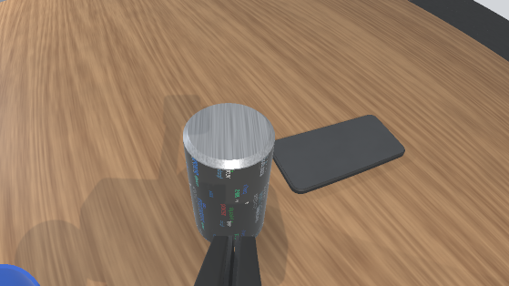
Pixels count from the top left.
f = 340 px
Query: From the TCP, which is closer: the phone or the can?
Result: can
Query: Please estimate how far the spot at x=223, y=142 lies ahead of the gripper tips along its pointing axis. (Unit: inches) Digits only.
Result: 4.3
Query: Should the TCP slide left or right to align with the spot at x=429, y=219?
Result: right
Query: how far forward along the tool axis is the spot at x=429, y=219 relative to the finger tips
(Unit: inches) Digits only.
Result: 6.6
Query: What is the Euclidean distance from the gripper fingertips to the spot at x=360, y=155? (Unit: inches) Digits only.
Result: 11.3
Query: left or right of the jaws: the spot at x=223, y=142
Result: left
